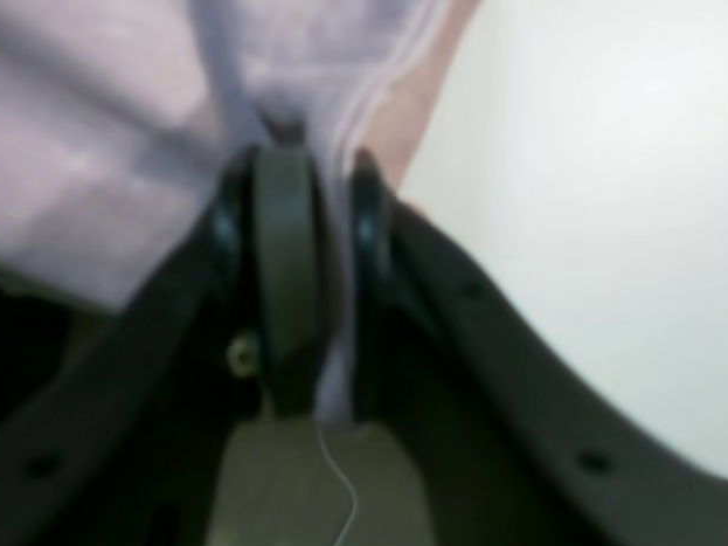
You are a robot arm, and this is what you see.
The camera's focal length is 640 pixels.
What's the distance to pixel (285, 461) from the camera position? Use millimetres. Roughly is fine. 966
What's the distance to pixel (494, 502) from the camera position? Use millimetres. Roughly is fine. 69
What's the distance to pixel (89, 427) from the camera position? Use millimetres. Roughly is fine. 62
What's the distance to pixel (327, 18) from the camera position? Use millimetres. Roughly is fine. 118
What's the distance to pixel (453, 439) from the camera position? Use millimetres. Roughly is fine. 79
